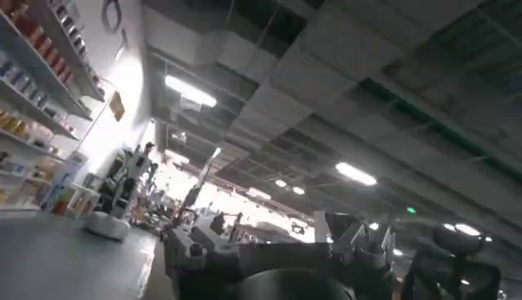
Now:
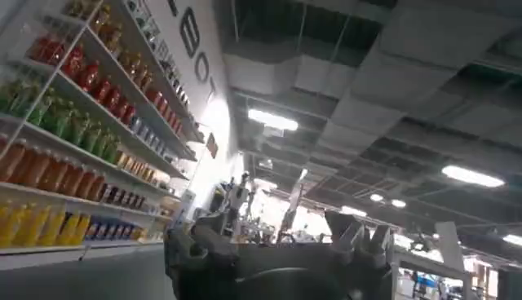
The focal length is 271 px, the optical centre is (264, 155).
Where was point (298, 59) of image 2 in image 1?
[224, 34]
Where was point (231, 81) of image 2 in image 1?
[148, 40]
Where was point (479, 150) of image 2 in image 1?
[366, 153]
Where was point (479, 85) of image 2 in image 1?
[374, 98]
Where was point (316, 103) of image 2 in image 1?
[237, 83]
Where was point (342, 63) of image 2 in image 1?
[267, 49]
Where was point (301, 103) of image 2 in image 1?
[222, 81]
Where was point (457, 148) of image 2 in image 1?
[350, 149]
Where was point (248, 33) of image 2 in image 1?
out of view
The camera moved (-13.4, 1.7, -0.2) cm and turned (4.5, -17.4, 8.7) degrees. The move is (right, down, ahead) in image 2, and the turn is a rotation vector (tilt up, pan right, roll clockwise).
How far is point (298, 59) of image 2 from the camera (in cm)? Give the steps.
Match in image 1: (224, 34)
Lens distortion: small
Without the rotation = (224, 34) rotated by (-4.5, 17.4, -8.7) degrees = (291, 61)
Parallax in x = 291 - 298 = -7 px, too small to triangulate
Depth ≈ 506.9 cm
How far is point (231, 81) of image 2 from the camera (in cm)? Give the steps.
Match in image 1: (148, 40)
Lens distortion: small
Without the rotation = (148, 40) rotated by (-4.5, 17.4, -8.7) degrees = (226, 83)
Parallax in x = 226 - 231 = -5 px, too small to triangulate
Depth ≈ 633.4 cm
